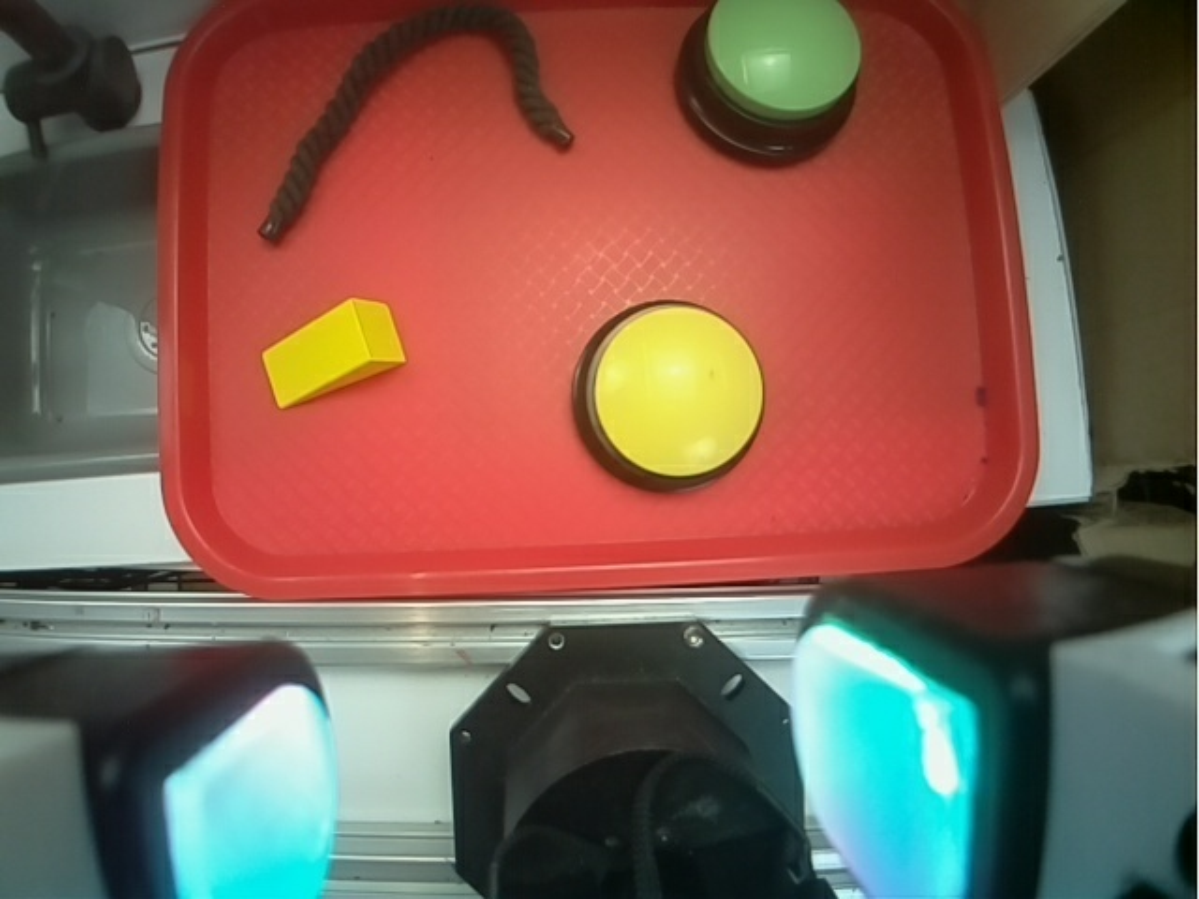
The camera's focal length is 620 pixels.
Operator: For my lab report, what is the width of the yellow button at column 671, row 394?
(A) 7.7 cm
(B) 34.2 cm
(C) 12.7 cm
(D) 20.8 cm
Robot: (A)
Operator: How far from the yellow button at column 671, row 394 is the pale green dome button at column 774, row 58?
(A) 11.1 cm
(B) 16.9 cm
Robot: (B)
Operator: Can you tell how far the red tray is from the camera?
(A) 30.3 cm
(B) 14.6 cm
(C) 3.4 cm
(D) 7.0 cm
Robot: (A)
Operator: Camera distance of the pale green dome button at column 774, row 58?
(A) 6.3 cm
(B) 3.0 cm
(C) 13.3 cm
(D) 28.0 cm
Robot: (D)
